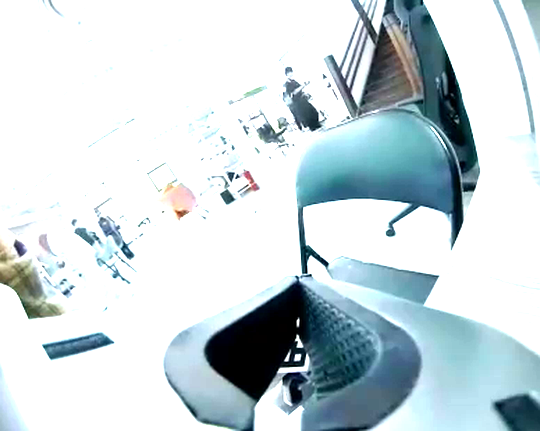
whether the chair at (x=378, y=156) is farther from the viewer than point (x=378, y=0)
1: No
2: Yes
1
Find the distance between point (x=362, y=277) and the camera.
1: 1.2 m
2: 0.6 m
2
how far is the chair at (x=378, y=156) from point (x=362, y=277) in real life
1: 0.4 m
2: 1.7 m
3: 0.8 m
1
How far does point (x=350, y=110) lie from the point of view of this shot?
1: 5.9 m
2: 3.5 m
2
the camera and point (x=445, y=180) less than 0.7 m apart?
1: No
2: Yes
2
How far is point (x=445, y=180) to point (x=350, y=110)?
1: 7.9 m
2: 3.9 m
2
